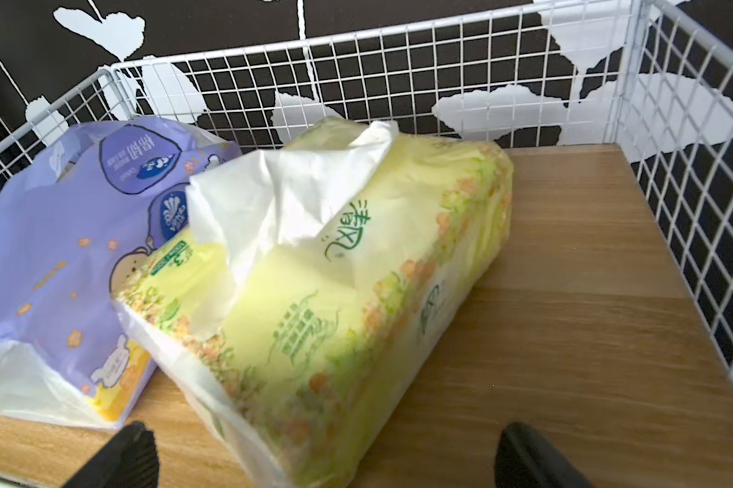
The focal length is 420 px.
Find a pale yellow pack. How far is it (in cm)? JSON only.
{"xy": [330, 293], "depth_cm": 11.4}
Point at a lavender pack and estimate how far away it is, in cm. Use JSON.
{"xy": [39, 269], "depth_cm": 13.7}
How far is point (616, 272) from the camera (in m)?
0.161
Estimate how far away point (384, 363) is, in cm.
11.5
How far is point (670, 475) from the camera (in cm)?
11.2
